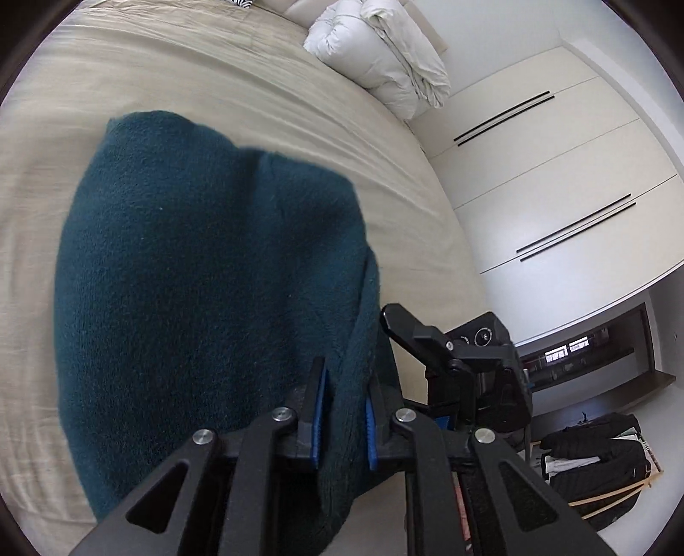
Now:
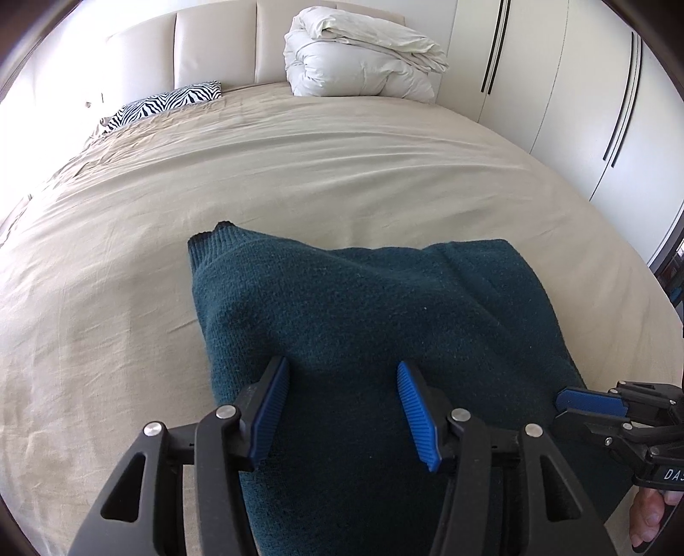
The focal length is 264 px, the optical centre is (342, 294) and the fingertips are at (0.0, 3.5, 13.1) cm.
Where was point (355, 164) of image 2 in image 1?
[305, 139]
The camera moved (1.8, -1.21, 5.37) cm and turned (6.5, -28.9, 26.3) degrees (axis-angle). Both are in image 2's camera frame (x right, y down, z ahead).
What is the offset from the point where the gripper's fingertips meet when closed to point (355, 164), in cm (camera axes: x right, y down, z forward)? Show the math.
Match in image 1: (305, 139)
Lens distortion: too large to triangulate
Depth by eye ≈ 30.8 cm
Right of the camera ≈ 1.7 cm
Down from the camera ≈ -16.6 cm
From the fingertips = (right, down, depth) - fingertips = (1.7, -16.6, 30.8) - (0.0, 3.5, 13.1) = (1.7, -20.1, 17.7) cm
Between the fingers? no
